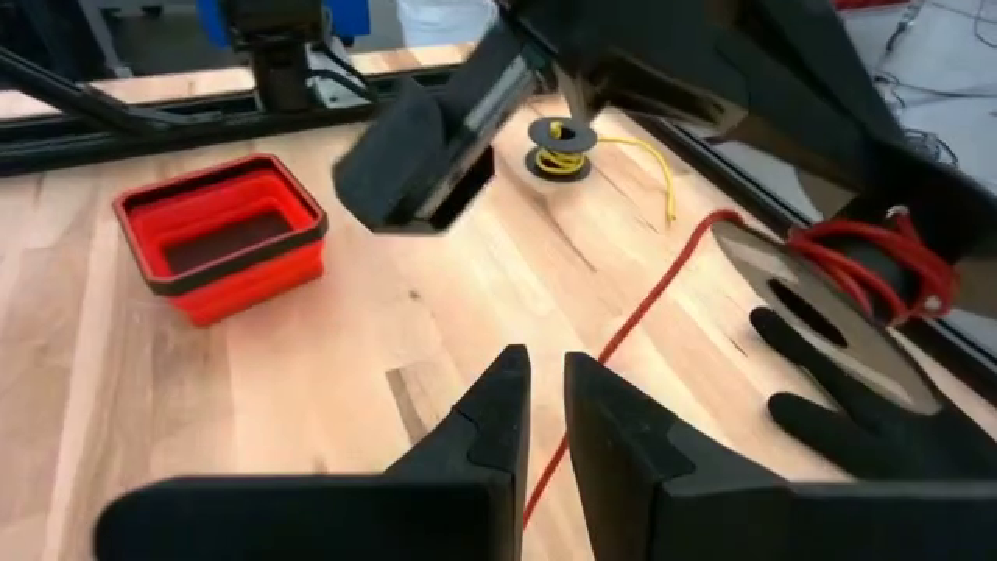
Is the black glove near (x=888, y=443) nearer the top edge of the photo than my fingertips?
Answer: No.
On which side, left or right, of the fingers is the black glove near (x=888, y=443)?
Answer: The black glove near (x=888, y=443)? right.
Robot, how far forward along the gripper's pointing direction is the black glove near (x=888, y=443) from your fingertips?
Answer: 5.6 inches from the fingertips.
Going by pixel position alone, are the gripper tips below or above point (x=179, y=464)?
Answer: The gripper tips appear above point (x=179, y=464) in the camera image.
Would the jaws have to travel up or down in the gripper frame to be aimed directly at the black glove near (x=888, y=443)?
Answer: Go down.
